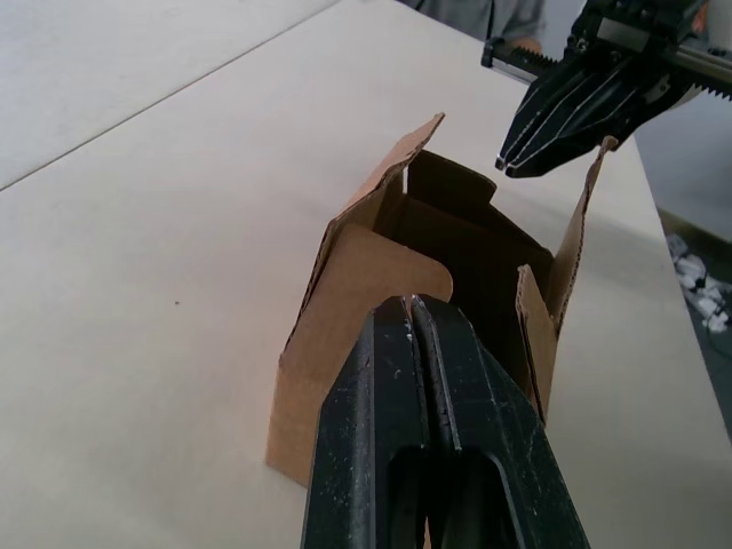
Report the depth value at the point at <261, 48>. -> 36.0 centimeters.
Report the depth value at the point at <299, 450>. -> 13.4 centimeters.
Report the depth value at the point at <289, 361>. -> 10.8 centimeters.
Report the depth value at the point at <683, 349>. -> 25.3 centimeters.
